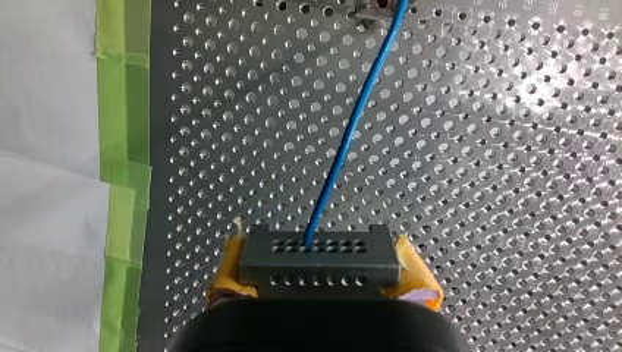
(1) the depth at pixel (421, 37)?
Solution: approx. 0.373 meters
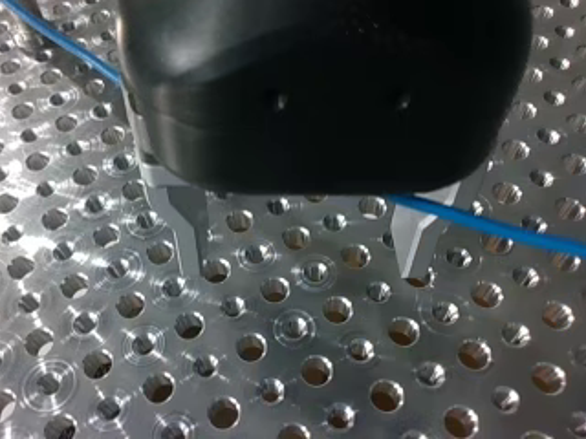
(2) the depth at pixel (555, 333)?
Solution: approx. 0.165 meters
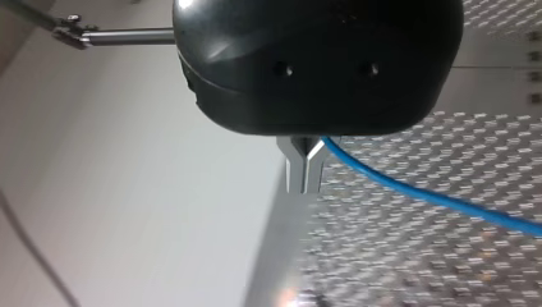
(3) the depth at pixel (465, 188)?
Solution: approx. 0.377 meters
